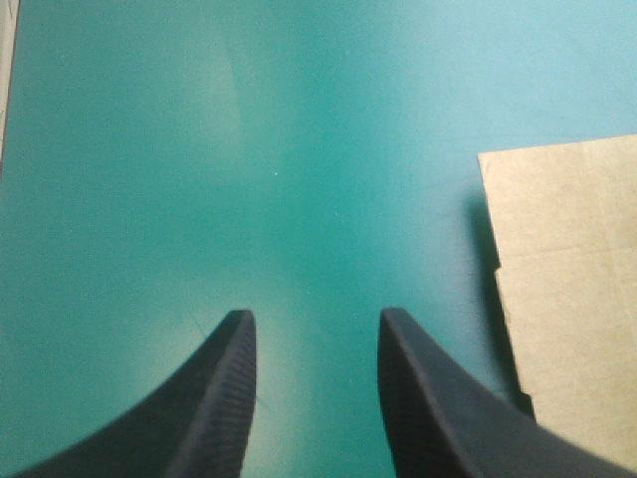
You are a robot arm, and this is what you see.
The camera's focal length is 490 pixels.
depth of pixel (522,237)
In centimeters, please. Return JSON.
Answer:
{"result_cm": 25.9}
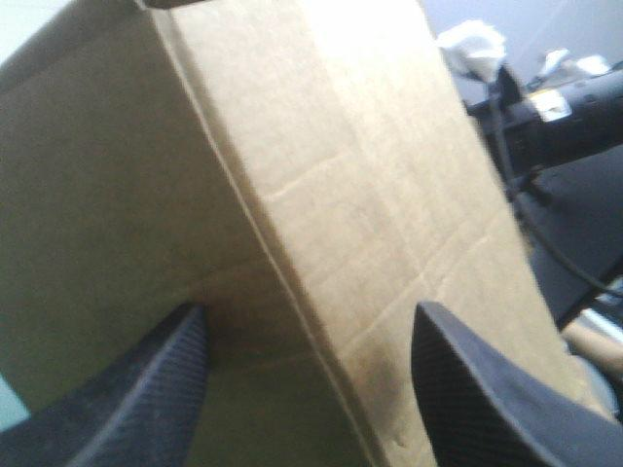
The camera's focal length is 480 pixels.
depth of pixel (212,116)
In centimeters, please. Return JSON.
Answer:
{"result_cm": 9.9}
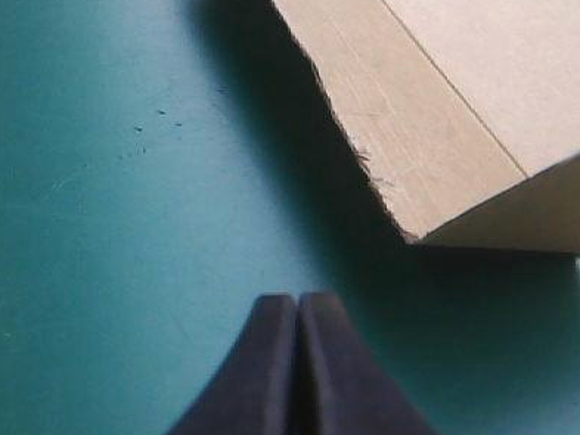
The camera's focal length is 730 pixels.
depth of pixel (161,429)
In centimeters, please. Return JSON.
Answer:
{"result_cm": 22.2}
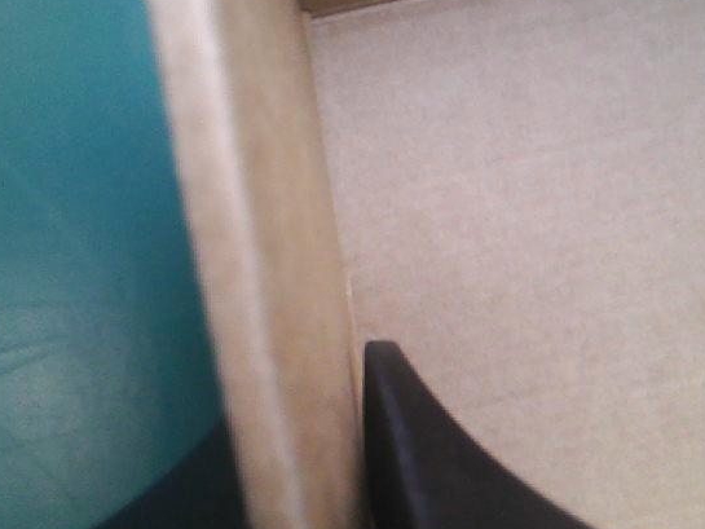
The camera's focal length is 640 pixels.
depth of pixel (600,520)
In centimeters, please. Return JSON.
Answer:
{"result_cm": 17.5}
